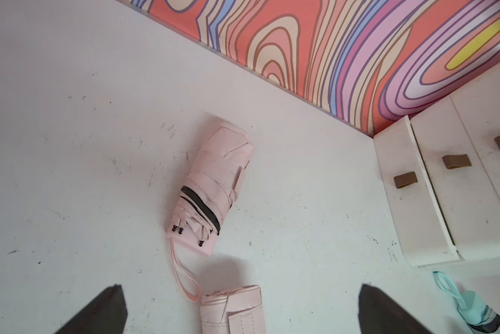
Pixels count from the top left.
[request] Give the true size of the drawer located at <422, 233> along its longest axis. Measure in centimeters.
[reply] 25.8
